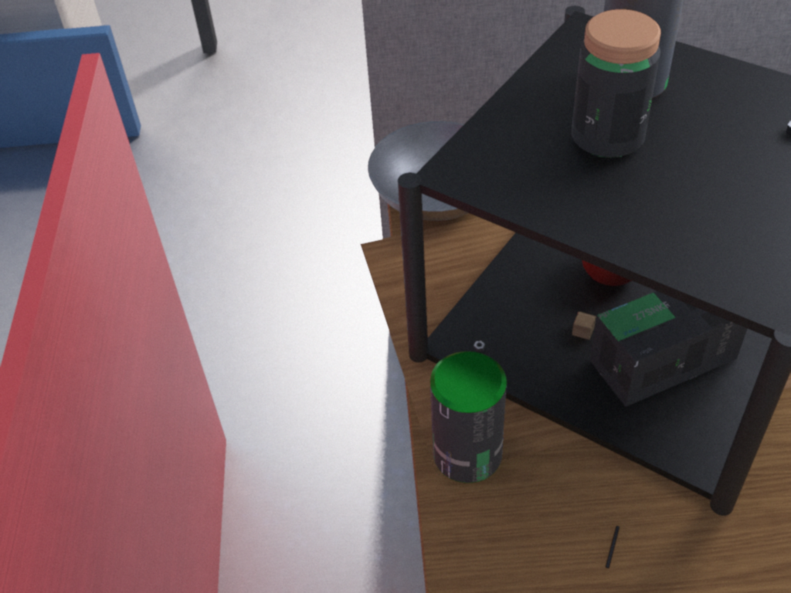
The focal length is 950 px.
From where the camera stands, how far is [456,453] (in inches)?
33.69

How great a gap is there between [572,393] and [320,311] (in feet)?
3.22

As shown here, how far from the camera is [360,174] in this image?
213.8 cm

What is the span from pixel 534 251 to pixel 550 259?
0.068 ft

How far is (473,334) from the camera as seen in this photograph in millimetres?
1001

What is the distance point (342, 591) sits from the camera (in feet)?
4.85

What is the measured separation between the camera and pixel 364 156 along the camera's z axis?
7.156 feet

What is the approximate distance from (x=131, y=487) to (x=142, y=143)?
1.36 m

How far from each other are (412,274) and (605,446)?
0.25 metres

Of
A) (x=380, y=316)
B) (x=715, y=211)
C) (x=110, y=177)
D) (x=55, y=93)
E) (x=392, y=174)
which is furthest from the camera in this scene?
(x=55, y=93)

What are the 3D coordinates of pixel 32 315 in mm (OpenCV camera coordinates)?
(-313, 16, 822)

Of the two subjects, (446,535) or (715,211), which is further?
(446,535)

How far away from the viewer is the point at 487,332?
100.2cm

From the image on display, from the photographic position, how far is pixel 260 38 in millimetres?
2530

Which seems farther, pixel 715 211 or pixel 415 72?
pixel 415 72

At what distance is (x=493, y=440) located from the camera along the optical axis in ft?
2.79

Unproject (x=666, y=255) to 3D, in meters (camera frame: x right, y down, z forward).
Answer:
(0.212, -0.032, 0.745)

